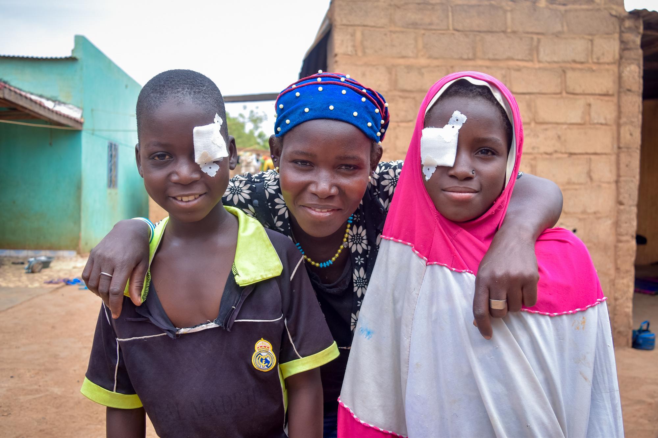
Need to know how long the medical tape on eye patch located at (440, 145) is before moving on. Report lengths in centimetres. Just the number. 9.7
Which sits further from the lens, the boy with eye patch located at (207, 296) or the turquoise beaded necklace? turquoise beaded necklace
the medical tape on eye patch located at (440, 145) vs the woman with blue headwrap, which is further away woman with blue headwrap
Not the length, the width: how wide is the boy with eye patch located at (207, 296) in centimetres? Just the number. 29.5
